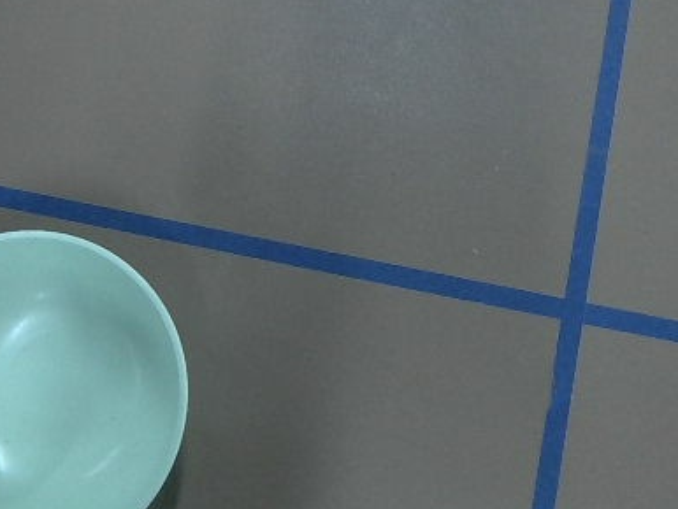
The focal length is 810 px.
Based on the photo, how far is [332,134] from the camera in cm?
39.9

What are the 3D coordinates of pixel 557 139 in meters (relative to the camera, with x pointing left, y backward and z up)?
(-0.107, -0.402, 0.057)

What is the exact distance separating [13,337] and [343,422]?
6.27 inches

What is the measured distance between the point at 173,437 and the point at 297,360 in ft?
0.246

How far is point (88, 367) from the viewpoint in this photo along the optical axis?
37.7cm

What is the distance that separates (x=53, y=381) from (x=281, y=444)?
0.110 meters

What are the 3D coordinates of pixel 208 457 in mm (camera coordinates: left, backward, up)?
(61, -381, -94)

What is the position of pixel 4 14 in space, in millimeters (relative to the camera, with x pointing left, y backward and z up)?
(172, -401, 123)

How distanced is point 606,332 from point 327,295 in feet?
0.434

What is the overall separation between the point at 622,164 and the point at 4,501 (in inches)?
12.90

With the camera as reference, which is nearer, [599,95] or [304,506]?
[304,506]

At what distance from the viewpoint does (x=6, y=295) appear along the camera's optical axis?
362 millimetres

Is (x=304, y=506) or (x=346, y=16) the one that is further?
(x=346, y=16)

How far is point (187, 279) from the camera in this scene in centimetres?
38.9

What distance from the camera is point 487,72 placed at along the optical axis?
0.405m

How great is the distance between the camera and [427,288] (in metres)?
0.393

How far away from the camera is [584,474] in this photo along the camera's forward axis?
386mm

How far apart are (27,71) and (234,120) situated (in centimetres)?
10.9

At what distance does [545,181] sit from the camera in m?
0.400

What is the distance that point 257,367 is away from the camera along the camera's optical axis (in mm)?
386
